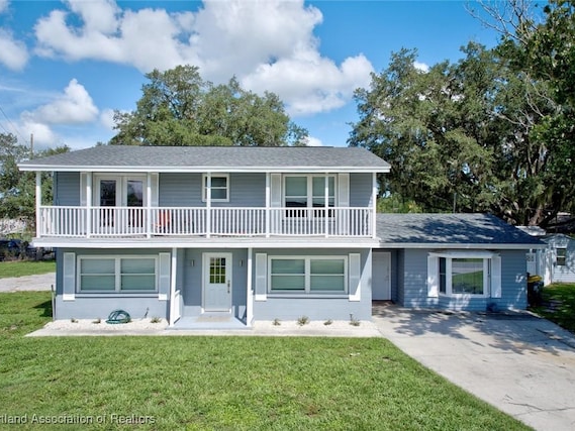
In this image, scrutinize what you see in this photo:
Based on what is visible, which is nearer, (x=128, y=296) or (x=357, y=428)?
(x=357, y=428)

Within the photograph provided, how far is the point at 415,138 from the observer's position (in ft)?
78.7

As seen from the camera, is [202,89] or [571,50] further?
[202,89]

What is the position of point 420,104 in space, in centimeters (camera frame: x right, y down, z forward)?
(887, -739, 2372)

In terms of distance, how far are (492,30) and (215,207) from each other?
11924 mm

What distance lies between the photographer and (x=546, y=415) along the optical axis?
5.98m

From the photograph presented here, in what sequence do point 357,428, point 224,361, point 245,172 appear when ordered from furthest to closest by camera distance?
1. point 245,172
2. point 224,361
3. point 357,428

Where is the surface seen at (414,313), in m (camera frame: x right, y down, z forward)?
(4.66, 3.58, 13.06)

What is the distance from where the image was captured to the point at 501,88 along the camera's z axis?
2232 centimetres

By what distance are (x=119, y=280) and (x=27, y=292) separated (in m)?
8.48

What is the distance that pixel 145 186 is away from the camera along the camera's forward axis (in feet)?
41.9

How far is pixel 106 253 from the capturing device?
12.2m

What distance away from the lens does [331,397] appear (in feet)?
21.6

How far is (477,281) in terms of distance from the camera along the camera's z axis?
1366cm

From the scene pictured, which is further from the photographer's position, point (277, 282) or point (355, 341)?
point (277, 282)

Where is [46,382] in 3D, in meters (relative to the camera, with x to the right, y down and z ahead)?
(-4.80, 3.33, 7.30)

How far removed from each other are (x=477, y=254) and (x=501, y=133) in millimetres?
13814

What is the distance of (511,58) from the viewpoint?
12304 mm

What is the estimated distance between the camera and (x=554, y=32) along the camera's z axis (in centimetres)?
1129

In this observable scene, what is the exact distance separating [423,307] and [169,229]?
32.3 ft

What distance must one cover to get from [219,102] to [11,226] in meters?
21.6

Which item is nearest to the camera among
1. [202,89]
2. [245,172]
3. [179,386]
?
[179,386]

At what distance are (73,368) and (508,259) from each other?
47.4ft
